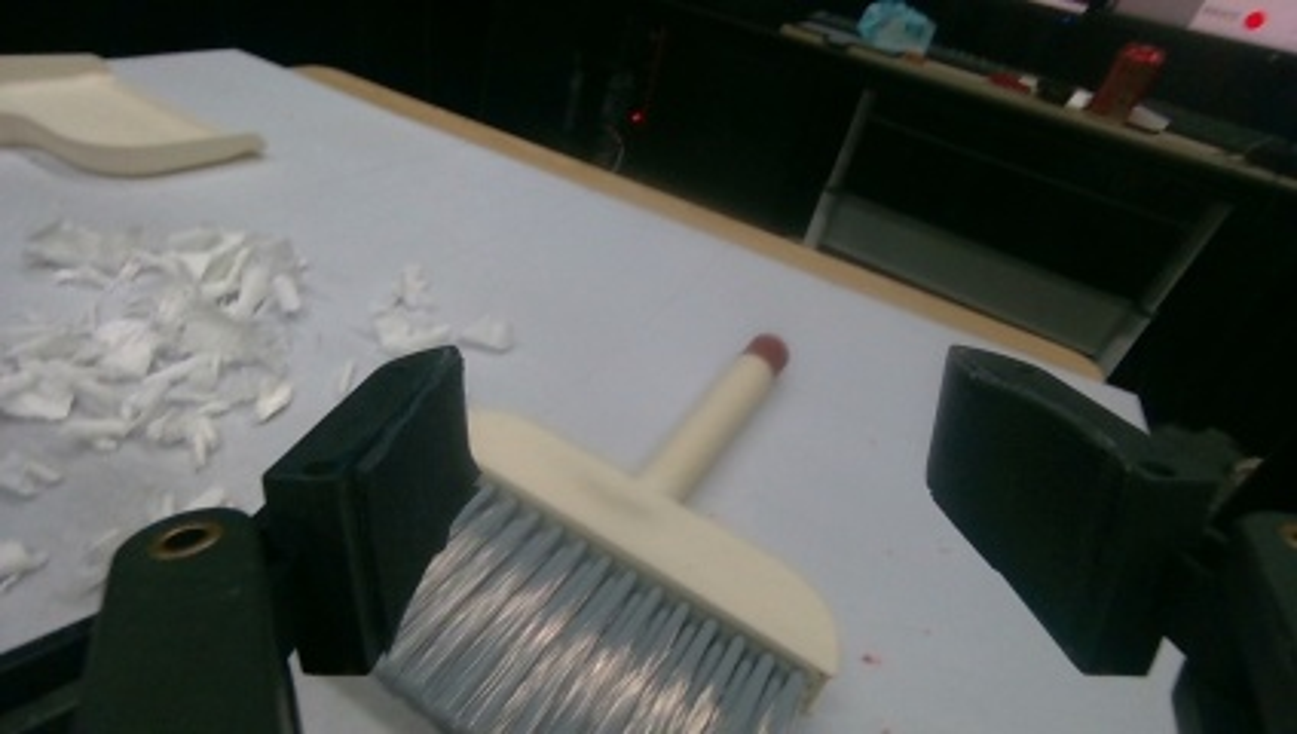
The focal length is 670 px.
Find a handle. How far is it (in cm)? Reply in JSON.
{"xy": [674, 472], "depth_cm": 27.5}
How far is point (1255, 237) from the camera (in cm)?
138.6
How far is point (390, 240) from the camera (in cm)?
39.2
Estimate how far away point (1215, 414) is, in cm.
157.3
